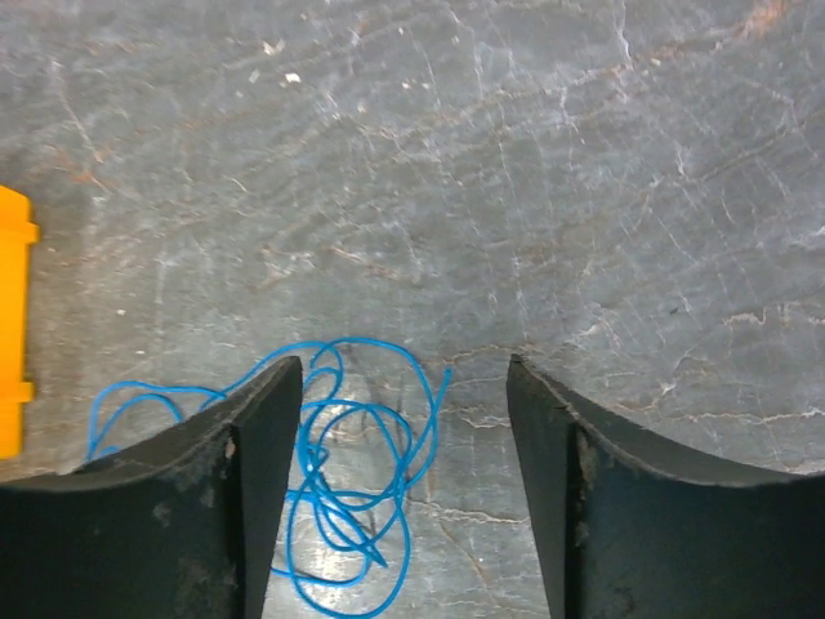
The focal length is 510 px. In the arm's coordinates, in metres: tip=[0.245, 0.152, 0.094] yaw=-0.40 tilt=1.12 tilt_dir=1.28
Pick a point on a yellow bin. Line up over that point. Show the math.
Yellow bin: at (18, 232)
Going straight down, the gripper lands at: (442, 389)
Error right in the picture ~ -0.230 m
Error up in the picture ~ 0.089 m
Picture right, in the arm's axes = (cos(yaw), sin(yaw)) = (cos(-0.40), sin(-0.40)) = (0.921, -0.389)
Picture up, in the arm's axes = (-sin(yaw), cos(yaw)) = (0.389, 0.921)
Move = error right * picture right + error up * picture up = -0.230 * (0.921, -0.389) + 0.089 * (0.389, 0.921) = (-0.177, 0.171) m
New position = tip + move = (0.245, 0.152) + (-0.177, 0.171) = (0.068, 0.323) m
Distance to move = sqrt((-0.177)**2 + 0.171**2) = 0.246 m
Lined up already (within 0.02 m)? 0.246 >= 0.02, so no
